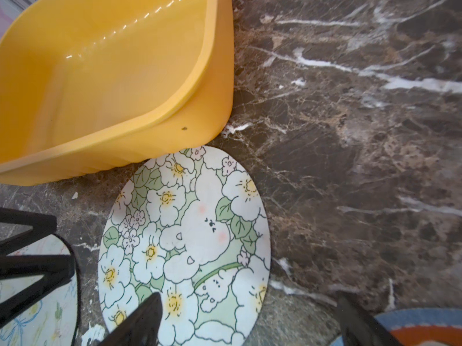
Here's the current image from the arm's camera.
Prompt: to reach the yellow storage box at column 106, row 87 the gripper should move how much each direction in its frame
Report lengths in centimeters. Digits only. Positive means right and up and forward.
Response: -20.2, 6.7, 23.1

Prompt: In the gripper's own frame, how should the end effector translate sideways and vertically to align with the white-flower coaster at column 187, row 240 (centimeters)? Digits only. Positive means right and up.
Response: -5.4, -3.9

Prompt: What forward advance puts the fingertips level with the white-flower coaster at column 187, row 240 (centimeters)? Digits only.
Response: 6.6

